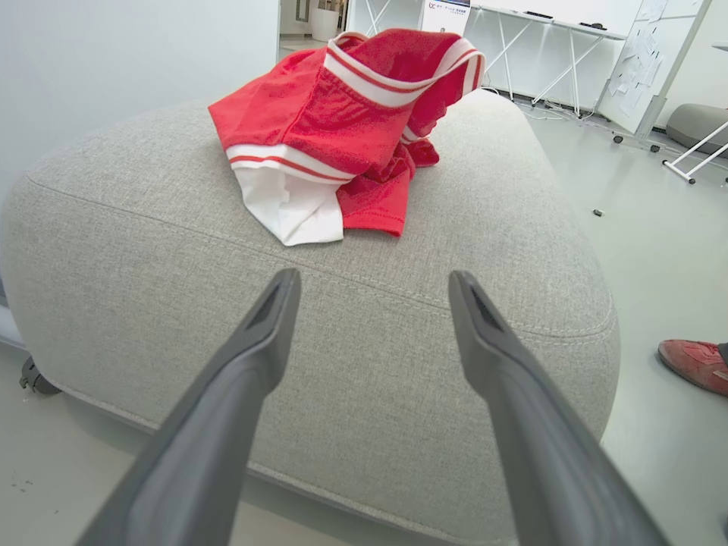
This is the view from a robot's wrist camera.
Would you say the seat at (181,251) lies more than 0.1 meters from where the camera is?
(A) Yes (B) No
A
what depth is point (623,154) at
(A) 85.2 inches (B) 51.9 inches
A
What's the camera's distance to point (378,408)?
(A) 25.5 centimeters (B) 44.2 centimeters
A
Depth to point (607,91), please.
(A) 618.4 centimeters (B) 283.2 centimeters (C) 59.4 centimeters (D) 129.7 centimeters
B
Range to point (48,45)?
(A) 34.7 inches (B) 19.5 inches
B
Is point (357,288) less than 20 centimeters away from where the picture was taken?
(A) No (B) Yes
A
